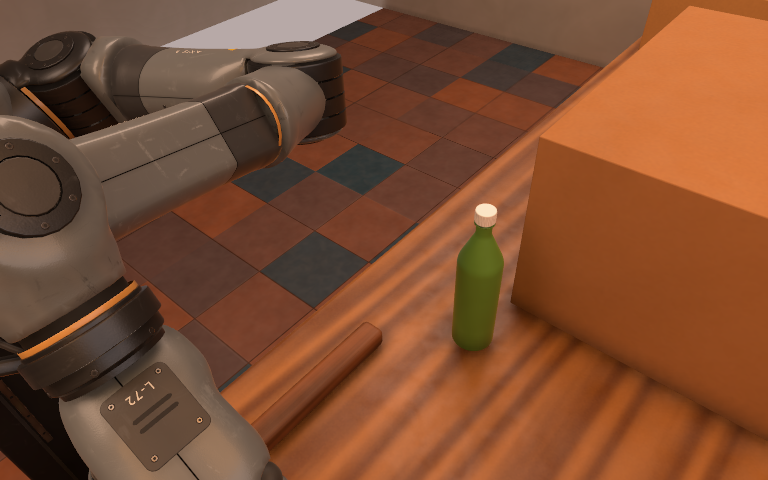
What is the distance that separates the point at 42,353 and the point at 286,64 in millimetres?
353

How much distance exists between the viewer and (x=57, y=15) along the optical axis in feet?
11.223

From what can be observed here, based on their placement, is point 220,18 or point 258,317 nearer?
point 258,317

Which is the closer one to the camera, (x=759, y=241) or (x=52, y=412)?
(x=759, y=241)

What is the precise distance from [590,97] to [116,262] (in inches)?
25.09

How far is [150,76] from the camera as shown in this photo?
57.7 cm

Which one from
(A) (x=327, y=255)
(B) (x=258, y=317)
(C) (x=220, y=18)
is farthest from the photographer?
(C) (x=220, y=18)

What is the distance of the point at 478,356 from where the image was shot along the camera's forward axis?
2.584 feet

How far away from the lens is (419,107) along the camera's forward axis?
10.568 ft

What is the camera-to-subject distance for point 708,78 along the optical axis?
0.747m

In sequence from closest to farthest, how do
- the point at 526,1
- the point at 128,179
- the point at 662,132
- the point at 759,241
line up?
1. the point at 128,179
2. the point at 759,241
3. the point at 662,132
4. the point at 526,1

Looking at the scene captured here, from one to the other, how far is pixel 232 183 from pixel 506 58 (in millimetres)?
2036

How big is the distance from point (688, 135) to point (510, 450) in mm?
433

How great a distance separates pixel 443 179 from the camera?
8.837ft

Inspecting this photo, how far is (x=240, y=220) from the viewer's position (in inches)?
99.19

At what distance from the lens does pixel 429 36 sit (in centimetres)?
397.0

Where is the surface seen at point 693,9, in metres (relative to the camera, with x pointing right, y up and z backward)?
(0.519, 0.387, -0.927)

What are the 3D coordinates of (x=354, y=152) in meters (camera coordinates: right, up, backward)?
(-0.155, 0.459, -2.897)

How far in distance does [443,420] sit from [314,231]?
1.791 metres

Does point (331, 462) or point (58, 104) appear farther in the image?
point (331, 462)

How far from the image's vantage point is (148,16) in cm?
385.8

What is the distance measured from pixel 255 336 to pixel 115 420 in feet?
6.005

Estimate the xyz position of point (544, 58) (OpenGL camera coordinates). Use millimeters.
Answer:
(1057, 1195, -3637)
